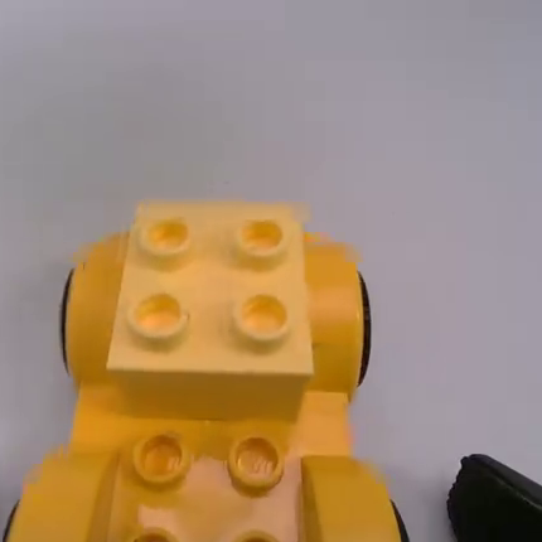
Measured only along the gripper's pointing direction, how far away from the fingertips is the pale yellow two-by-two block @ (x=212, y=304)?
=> 0.005 m.
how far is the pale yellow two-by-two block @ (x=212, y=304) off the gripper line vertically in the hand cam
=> It's 0.036 m up.
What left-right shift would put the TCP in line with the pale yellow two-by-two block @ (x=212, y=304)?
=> For the pale yellow two-by-two block @ (x=212, y=304): 0.001 m left.
